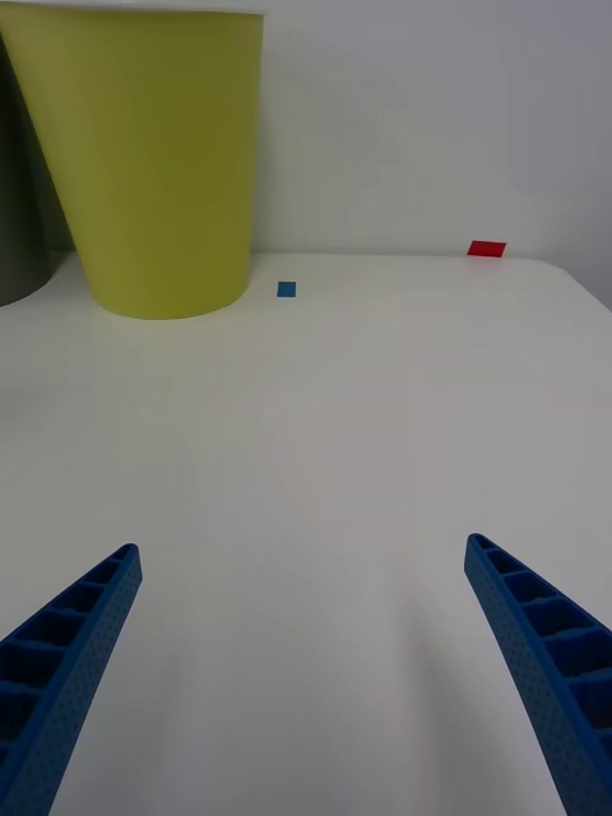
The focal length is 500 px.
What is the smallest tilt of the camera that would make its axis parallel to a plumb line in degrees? 53
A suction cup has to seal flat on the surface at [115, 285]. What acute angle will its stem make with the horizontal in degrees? 3
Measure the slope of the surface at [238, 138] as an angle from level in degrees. 84
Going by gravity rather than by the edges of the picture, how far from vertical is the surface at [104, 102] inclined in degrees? 9
